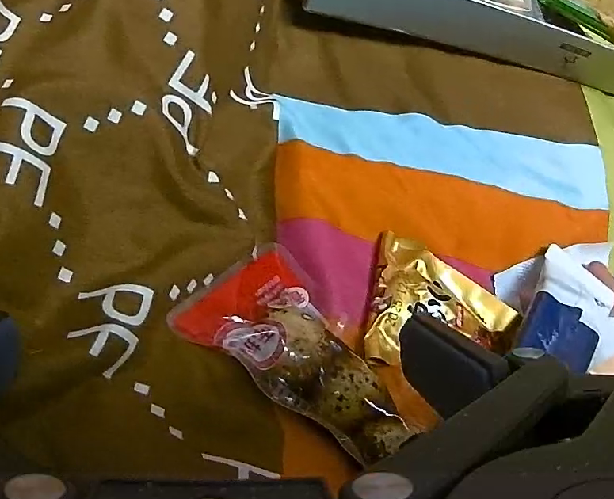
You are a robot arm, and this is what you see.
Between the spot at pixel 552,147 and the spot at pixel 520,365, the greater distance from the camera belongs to the spot at pixel 552,147.
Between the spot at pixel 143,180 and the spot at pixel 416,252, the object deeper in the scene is the spot at pixel 416,252.
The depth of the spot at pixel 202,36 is 218 millimeters.
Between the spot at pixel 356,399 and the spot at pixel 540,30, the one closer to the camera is the spot at pixel 356,399.
